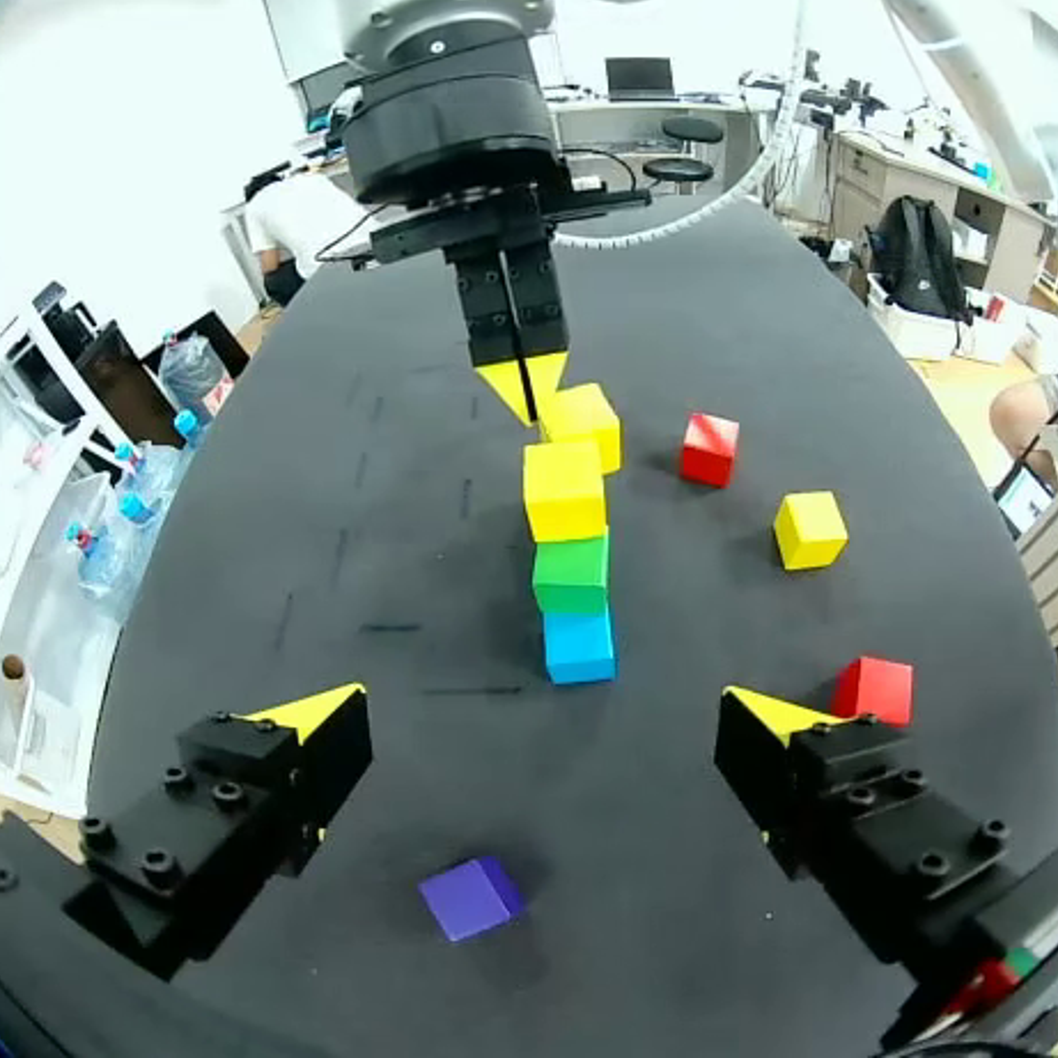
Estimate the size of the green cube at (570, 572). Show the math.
True size ≈ 3.0 cm
Endpoints: (533, 572), (607, 572)
Size in the image = 607 - 533 = 74 px
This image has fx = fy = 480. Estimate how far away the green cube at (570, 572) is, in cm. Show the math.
Depth = focal length × true size / size in the image = 480 × 3.0 / 74 = 19.5 cm
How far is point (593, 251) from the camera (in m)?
0.496
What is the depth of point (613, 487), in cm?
29.2
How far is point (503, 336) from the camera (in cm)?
20.5
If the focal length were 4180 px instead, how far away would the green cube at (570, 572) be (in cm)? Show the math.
Depth = focal length × true size / size in the image = 4180 × 3.0 / 74 = 169.5 cm
